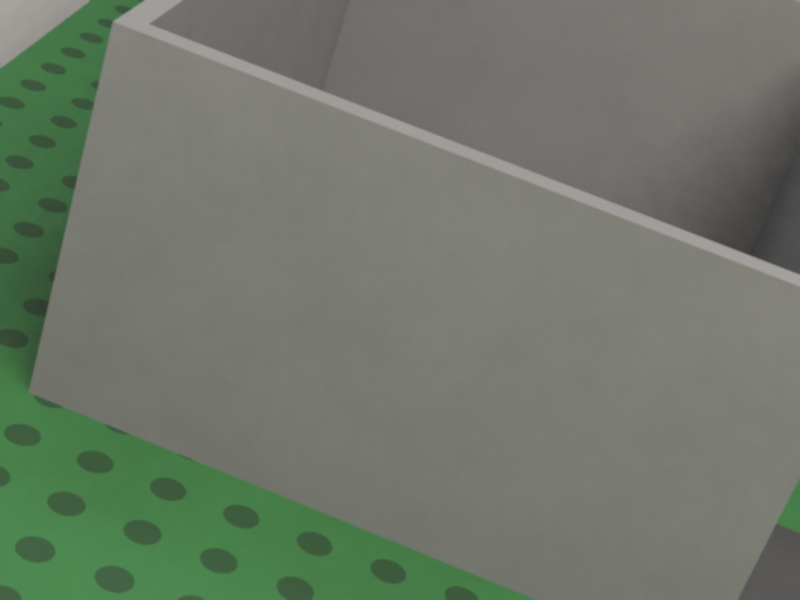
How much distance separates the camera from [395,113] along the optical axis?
1.027 m

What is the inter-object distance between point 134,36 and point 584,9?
0.415m

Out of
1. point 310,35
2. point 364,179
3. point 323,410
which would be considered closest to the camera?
point 364,179

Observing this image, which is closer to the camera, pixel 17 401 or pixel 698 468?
pixel 698 468

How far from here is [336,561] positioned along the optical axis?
2.169 feet

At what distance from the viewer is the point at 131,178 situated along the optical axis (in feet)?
2.111

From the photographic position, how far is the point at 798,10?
37.08 inches

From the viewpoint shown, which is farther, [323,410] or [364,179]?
[323,410]

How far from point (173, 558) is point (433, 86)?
1.497ft

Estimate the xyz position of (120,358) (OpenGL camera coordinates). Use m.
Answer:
(-0.114, -0.024, -0.679)

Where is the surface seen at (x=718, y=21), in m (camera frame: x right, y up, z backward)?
(0.183, 0.160, -0.955)

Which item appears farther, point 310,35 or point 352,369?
point 310,35

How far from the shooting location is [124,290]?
2.183 feet

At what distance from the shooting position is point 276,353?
25.99 inches

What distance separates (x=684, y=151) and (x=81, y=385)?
0.445 meters

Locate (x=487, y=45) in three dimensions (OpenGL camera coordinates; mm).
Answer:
(52, 152, -995)

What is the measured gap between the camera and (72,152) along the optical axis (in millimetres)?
897

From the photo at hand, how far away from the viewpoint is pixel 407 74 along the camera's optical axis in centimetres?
101.4

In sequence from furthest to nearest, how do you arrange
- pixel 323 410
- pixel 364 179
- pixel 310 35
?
1. pixel 310 35
2. pixel 323 410
3. pixel 364 179

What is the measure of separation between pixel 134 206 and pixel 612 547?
231 mm

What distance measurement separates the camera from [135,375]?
2.234 ft

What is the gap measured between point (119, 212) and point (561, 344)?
18.0 centimetres

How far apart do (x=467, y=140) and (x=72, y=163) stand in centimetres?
25.7
